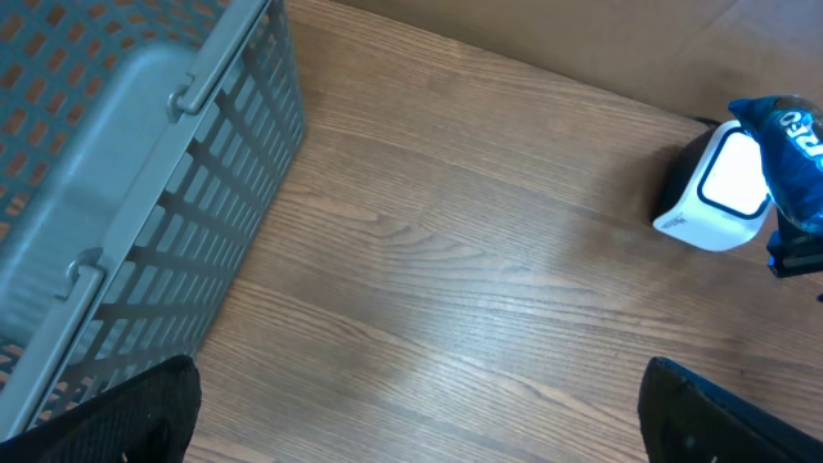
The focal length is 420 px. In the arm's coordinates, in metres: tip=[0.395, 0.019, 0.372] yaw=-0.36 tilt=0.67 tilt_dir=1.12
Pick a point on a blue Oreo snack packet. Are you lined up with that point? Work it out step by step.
Blue Oreo snack packet: at (781, 117)
Where the gripper would land if lowered straight down: (389, 336)
Offset right in the picture ≈ 0.291 m
Offset up in the picture ≈ 0.167 m
Picture right, in the arm's axes = (cos(yaw), sin(yaw)) = (cos(-0.36), sin(-0.36)) = (0.936, -0.352)
Picture up, in the arm's axes = (-sin(yaw), cos(yaw)) = (0.352, 0.936)
Move = offset right × picture right + offset up × picture up = 0.291 × (0.936, -0.352) + 0.167 × (0.352, 0.936) = (0.331, 0.054) m
Goal = tip + move = (0.395, 0.019) + (0.331, 0.054) = (0.726, 0.073) m
Distance to move = √(0.331² + 0.054²) = 0.335 m
Lined up (within 0.02 m)? 0.335 ≥ 0.02, so no
